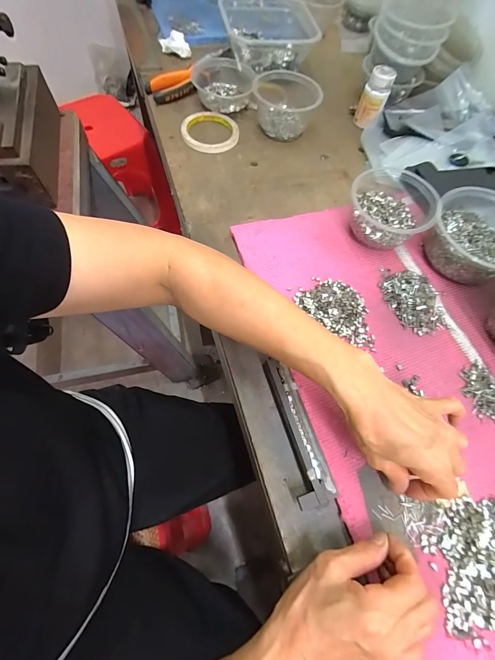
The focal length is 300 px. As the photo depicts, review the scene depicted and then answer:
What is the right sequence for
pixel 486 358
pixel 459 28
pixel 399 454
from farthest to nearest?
pixel 459 28, pixel 486 358, pixel 399 454

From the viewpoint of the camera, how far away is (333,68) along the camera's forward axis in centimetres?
56.2

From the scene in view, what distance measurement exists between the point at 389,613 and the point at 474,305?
36.7 centimetres

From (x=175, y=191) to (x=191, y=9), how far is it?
1.812 ft

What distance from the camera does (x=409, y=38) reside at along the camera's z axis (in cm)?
48.7

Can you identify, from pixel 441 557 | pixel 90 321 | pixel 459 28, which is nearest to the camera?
pixel 441 557

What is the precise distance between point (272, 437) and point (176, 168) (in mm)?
430

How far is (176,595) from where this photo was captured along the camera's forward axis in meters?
0.45

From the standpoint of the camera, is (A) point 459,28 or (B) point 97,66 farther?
(B) point 97,66

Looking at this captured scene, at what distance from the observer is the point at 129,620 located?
16.07 inches

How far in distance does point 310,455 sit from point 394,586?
109 mm

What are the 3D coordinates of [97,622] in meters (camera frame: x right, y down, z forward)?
(-0.196, 0.381, 0.394)

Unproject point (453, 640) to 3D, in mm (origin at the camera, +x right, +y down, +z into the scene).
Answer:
(178, 267, 257)

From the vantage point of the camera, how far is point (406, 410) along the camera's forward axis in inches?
9.58

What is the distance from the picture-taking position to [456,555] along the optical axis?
27.7 cm

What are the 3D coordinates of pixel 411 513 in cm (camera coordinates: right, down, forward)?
(16.2, 18.1, 29.3)

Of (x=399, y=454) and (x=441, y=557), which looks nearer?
(x=399, y=454)

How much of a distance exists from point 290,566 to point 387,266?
373 millimetres

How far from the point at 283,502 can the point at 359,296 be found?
25.9cm

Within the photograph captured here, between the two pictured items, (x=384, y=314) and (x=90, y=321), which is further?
(x=90, y=321)

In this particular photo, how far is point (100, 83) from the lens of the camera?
130.8 centimetres

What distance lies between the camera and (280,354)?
0.26 m

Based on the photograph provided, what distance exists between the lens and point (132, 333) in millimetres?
743
